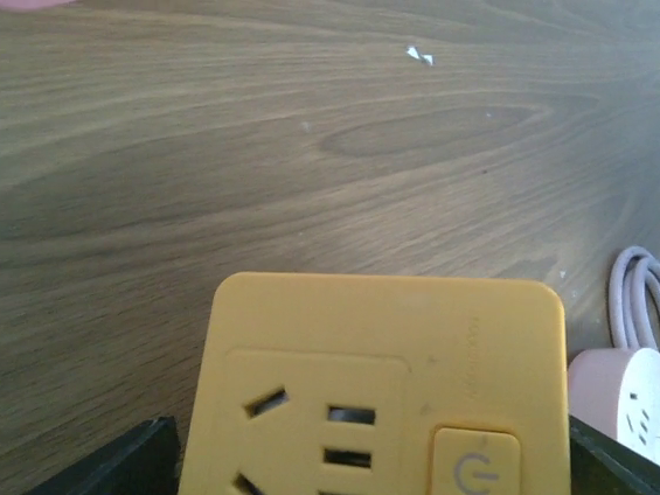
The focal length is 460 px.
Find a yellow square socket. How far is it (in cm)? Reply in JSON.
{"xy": [380, 395], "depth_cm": 7.1}
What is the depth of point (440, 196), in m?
0.19
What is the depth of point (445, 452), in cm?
6.8
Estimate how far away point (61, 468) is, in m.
0.09
